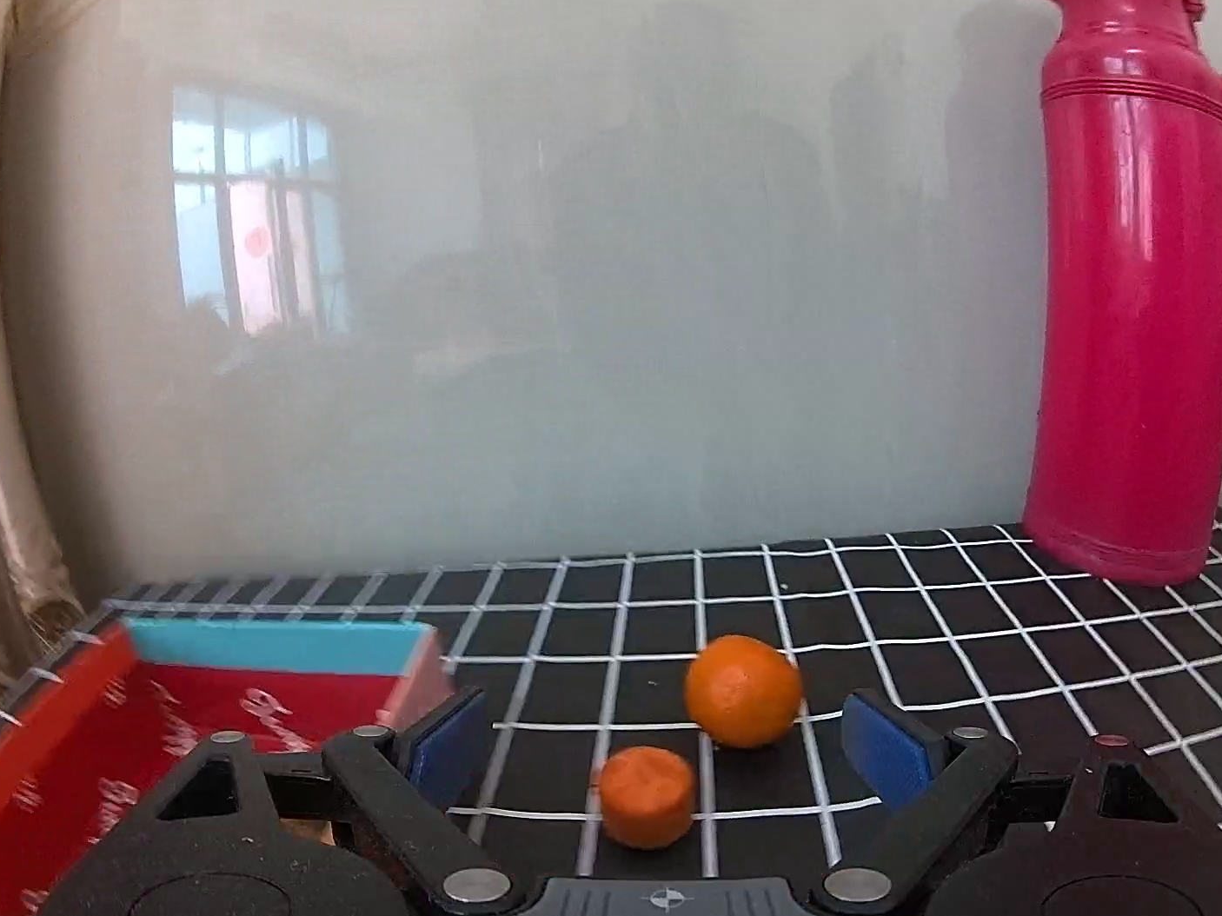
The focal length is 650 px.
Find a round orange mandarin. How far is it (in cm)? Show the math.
Position in the image: (743, 690)
Edge pixels: (699, 652), (786, 732)
Apparent size = sqrt((786 - 699)^2 + (732 - 652)^2) = 118 px
Actual size: about 4.2 cm
Depth = focal length * actual size / apparent size = 650 * 4.2 / 118 = 23.1 cm
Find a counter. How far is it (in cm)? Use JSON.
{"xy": [973, 629], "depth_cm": 28.2}
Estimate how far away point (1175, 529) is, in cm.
28.4
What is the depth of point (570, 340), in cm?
36.7
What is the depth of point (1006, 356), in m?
0.366
